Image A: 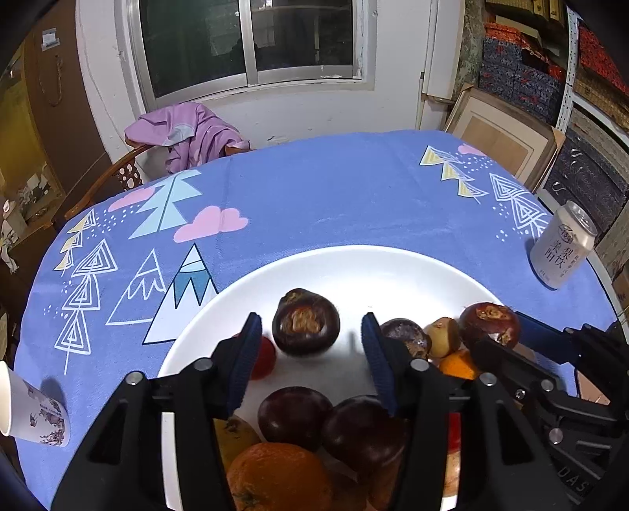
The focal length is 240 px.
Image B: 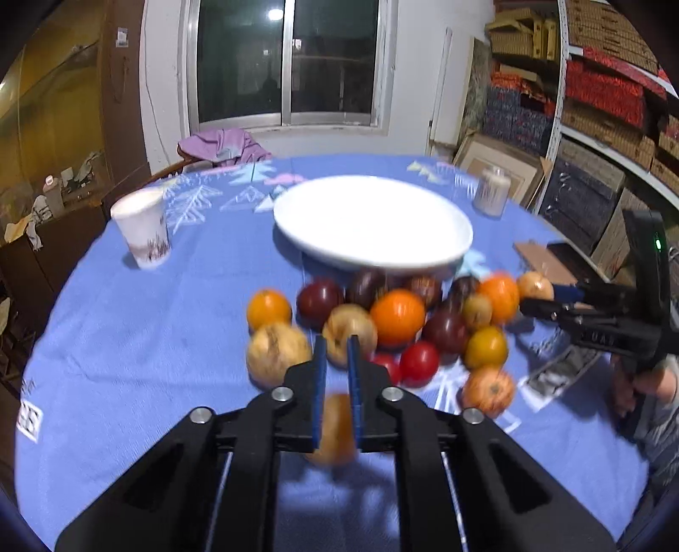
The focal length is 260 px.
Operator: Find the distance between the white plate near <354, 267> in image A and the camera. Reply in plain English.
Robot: The white plate near <354, 267> in image A appears at a camera distance of 0.174 m.
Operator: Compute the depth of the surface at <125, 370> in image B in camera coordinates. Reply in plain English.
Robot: The distance between the camera and the surface at <125, 370> in image B comes out to 0.159 m.
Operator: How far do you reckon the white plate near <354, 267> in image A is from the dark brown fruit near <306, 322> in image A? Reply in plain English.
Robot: The dark brown fruit near <306, 322> in image A lies at a distance from the white plate near <354, 267> in image A of about 0.061 m.
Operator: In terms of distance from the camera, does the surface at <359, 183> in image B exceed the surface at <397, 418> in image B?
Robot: Yes.
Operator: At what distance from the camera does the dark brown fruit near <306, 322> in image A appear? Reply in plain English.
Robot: From the look of it, the dark brown fruit near <306, 322> in image A is 0.134 m from the camera.
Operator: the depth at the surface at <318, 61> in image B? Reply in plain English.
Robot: The distance from the camera to the surface at <318, 61> in image B is 1.091 m.
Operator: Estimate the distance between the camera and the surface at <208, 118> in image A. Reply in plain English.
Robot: The distance between the camera and the surface at <208, 118> in image A comes out to 0.684 m.
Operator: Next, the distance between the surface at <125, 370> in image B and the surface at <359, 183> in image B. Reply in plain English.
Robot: The distance separating the surface at <125, 370> in image B and the surface at <359, 183> in image B is roughly 0.414 m.
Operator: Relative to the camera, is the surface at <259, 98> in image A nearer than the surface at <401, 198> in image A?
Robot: No.
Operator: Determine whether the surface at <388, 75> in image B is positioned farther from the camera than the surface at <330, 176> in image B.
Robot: Yes.
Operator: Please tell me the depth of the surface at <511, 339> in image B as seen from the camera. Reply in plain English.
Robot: The surface at <511, 339> in image B has a depth from the camera of 0.211 m.
